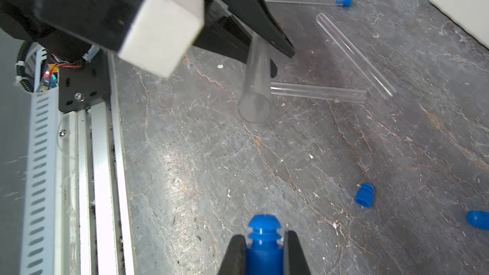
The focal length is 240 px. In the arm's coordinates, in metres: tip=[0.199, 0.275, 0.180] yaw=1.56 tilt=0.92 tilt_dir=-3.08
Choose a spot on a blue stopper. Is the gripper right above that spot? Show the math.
Blue stopper: at (264, 251)
Spot straight below the gripper: (259, 254)
Gap right in the image ≈ 0.003 m
Gap up in the image ≈ 0.001 m
Image right, in the arm's axes = (cos(yaw), sin(yaw)) = (cos(1.56), sin(1.56)) = (0.011, 1.000)
Image up, in the arm's axes = (-sin(yaw), cos(yaw)) = (-1.000, 0.011)
Move = gap right × image right + gap up × image up = 0.003 × (0.011, 1.000) + 0.001 × (-1.000, 0.011) = (-0.001, 0.003) m
Goal = tip + move = (0.199, 0.275) + (-0.001, 0.003) = (0.198, 0.278) m
Length of the move = √((-0.001)² + 0.003²) = 0.003 m
Lined up (within 0.02 m)? 0.003 < 0.02, so yes
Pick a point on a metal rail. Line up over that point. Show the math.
Metal rail: at (99, 207)
Spot straight below the gripper: (259, 254)
Gap right in the image ≈ -0.208 m
Gap up in the image ≈ 0.036 m
Image right, in the arm's axes = (cos(yaw), sin(yaw)) = (cos(1.56), sin(1.56)) = (0.011, 1.000)
Image up, in the arm's axes = (-sin(yaw), cos(yaw)) = (-1.000, 0.011)
Move = gap right × image right + gap up × image up = -0.208 × (0.011, 1.000) + 0.036 × (-1.000, 0.011) = (-0.038, -0.208) m
Goal = tip + move = (0.199, 0.275) + (-0.038, -0.208) = (0.161, 0.067) m
Length of the move = √((-0.038)² + (-0.208)²) = 0.211 m
Lined up to begin with (within 0.02 m)? 0.211 ≥ 0.02, so no
